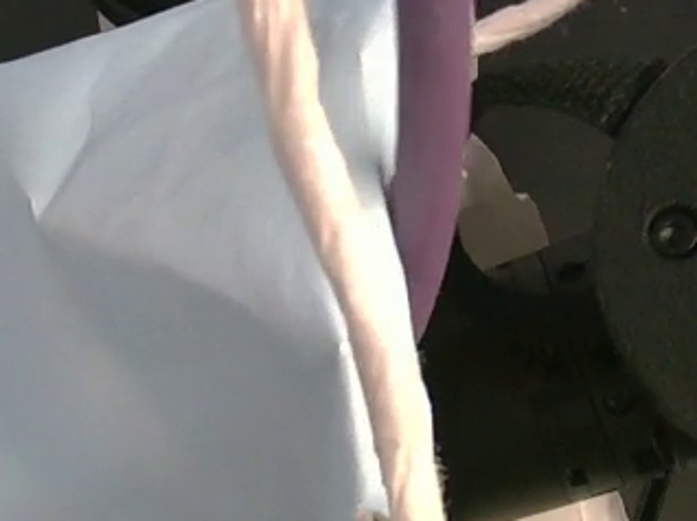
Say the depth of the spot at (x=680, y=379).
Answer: 0.101 m.
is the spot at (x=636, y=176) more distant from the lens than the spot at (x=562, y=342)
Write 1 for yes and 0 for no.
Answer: 0
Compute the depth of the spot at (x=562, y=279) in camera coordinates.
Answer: 0.182 m.
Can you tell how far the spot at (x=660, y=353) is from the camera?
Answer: 0.102 m.
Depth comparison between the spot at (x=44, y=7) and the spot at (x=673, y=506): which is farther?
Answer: The spot at (x=44, y=7).
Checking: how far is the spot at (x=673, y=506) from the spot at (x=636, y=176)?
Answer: 0.308 m.
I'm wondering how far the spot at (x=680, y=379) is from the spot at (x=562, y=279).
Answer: 0.082 m.
